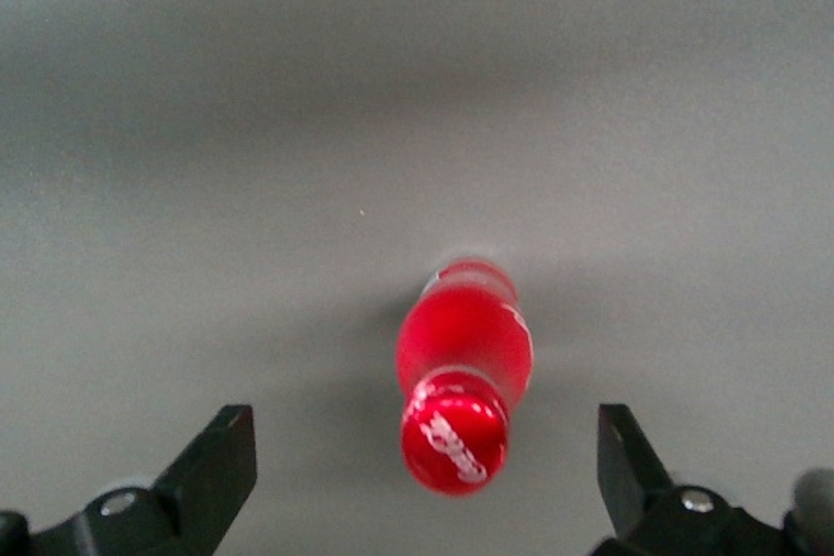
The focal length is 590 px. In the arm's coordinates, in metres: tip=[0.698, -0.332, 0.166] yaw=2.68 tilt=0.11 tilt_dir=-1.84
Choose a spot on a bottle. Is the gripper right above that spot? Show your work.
Bottle: at (444, 421)
Where the gripper would land: (419, 415)
Offset right in the image: about 0.008 m
Offset up in the image: about 0.005 m
Image right, in the arm's axes = (cos(yaw), sin(yaw)) = (cos(2.68), sin(2.68)) = (-0.895, 0.445)
Image up, in the arm's axes = (-sin(yaw), cos(yaw)) = (-0.445, -0.895)
Move = offset right * image right + offset up * image up = 0.008 * (-0.895, 0.445) + 0.005 * (-0.445, -0.895) = (-0.009, -0.001) m
New position = tip + move = (0.698, -0.332) + (-0.009, -0.001) = (0.689, -0.333) m
Length of the move = sqrt((-0.009)^2 + (-0.001)^2) = 0.009 m
Lined up (within 0.02 m)? 0.009 < 0.02, so yes
